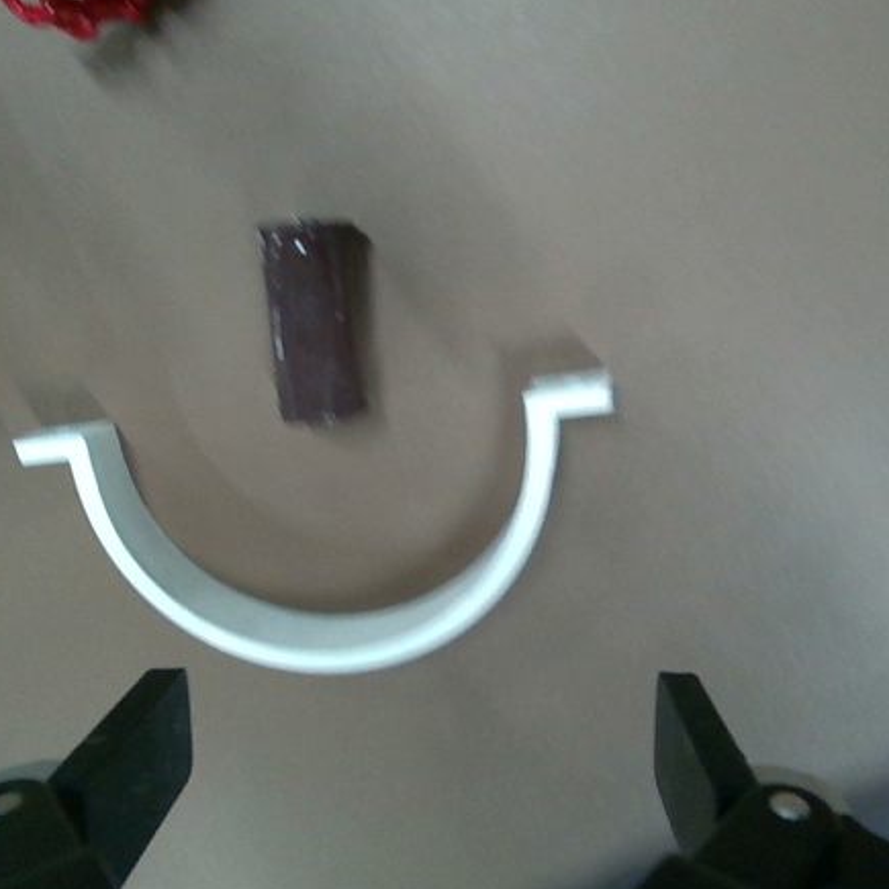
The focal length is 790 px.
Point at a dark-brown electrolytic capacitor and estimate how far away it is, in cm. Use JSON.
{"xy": [313, 258], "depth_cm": 23.9}
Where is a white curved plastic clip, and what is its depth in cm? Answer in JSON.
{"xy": [264, 632], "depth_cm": 27.9}
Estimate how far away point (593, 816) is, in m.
0.301
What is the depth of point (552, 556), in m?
0.277
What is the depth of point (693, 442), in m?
0.261
